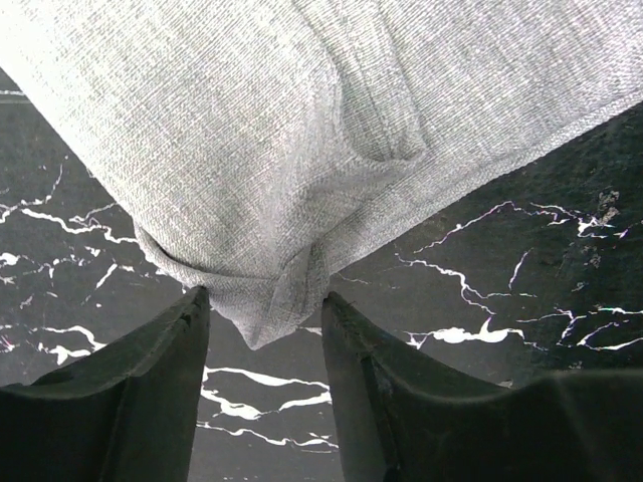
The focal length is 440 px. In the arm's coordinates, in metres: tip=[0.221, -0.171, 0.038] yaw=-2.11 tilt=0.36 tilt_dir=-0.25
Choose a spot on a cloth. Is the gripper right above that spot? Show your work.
Cloth: at (282, 125)
Where the gripper would land: (264, 290)
Error right in the picture ≈ 0.005 m
Error up in the picture ≈ 0.056 m
Picture right, in the arm's axes = (cos(yaw), sin(yaw)) = (cos(-2.11), sin(-2.11)) = (-0.513, -0.858)
Picture up, in the arm's axes = (-sin(yaw), cos(yaw)) = (0.858, -0.513)
Move = error right * picture right + error up * picture up = 0.005 * (-0.513, -0.858) + 0.056 * (0.858, -0.513) = (0.045, -0.033) m
Target = tip + move = (0.221, -0.171) + (0.045, -0.033) = (0.266, -0.204) m
Distance to move = sqrt(0.045^2 + (-0.033)^2) = 0.056 m
Lined up (within 0.02 m)? 0.056 >= 0.02, so no
